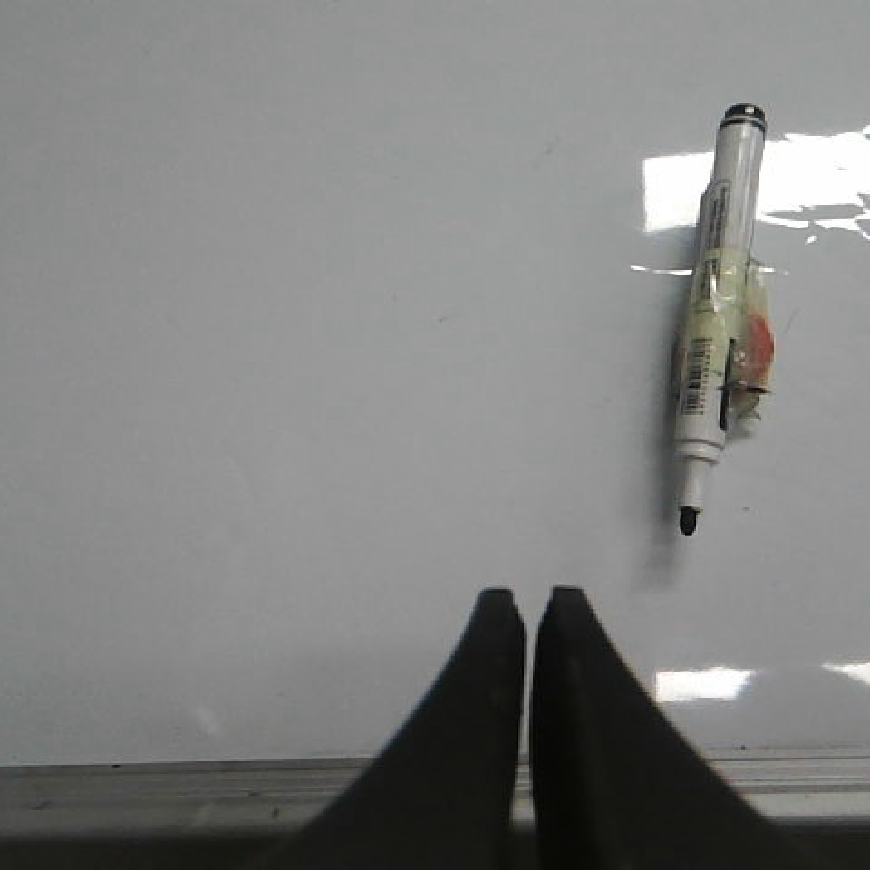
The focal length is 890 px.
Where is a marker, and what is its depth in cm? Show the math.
Position in the image: (713, 330)
Edge pixels: (683, 531), (747, 104)
Size in the image = sqrt((747 - 683)**2 + (531 - 104)**2) = 432 px
Actual size ~ 13.4 cm
Depth = focal length * actual size / size in the image = 890 * 13.4 / 432 = 27.6 cm
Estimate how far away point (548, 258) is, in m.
0.294
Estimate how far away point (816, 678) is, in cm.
25.0
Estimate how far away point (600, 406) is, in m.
0.278
